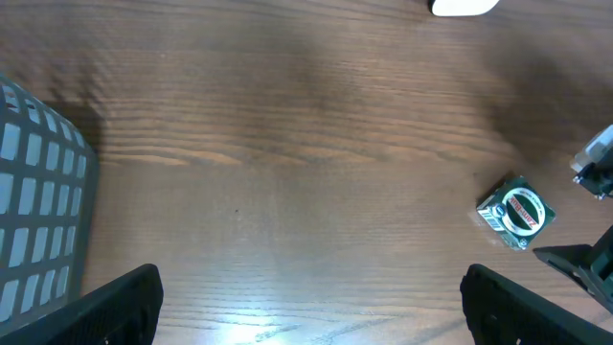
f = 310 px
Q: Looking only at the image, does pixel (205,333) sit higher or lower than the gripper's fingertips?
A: In the image, pixel (205,333) appears lower than the gripper's fingertips.
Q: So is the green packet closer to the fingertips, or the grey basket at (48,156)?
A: The grey basket, it's closer.
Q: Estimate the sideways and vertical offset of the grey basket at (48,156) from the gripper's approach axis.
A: Move the gripper 210 mm left and 25 mm down.
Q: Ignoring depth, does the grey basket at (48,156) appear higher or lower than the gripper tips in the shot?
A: The grey basket at (48,156) is higher in the shot.
